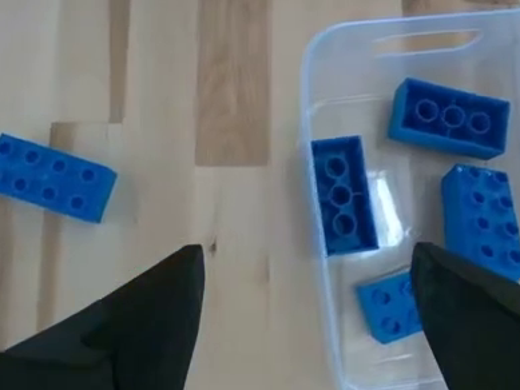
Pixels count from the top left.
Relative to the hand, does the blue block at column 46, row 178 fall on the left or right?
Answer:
left
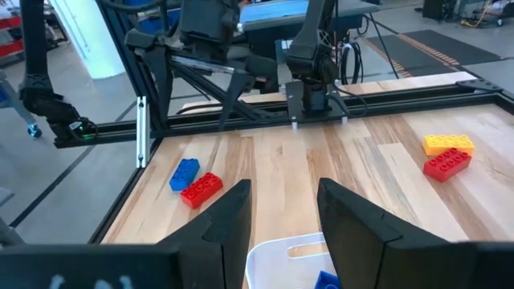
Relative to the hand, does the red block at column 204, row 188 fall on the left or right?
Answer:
left
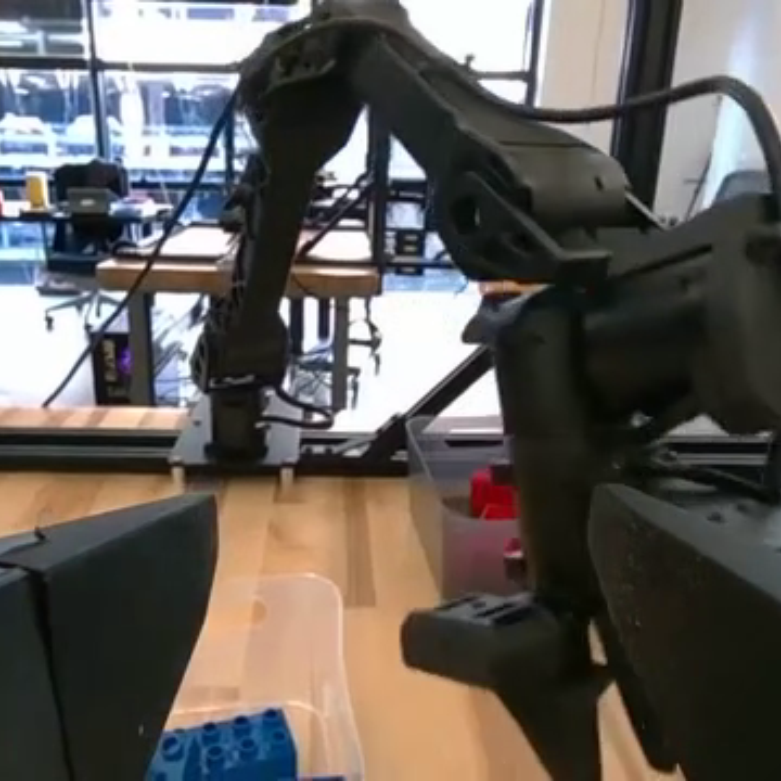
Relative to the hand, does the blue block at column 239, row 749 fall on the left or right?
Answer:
left
